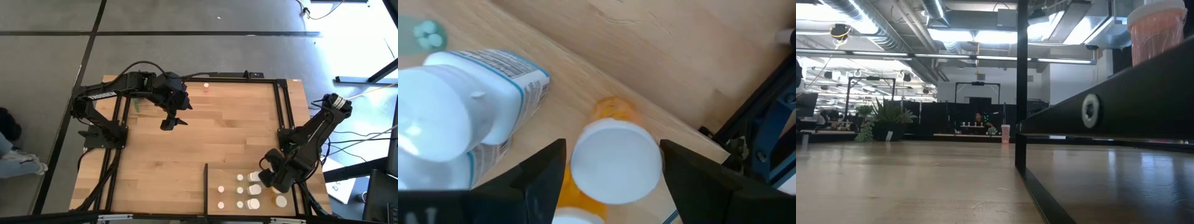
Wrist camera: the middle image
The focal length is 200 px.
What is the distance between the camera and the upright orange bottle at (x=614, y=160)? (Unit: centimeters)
9.7
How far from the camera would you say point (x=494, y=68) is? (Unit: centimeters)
10.7
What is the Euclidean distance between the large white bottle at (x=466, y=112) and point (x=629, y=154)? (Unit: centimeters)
7.1
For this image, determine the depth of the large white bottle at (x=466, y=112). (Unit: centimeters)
7.8
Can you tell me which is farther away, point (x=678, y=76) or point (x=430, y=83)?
point (x=678, y=76)
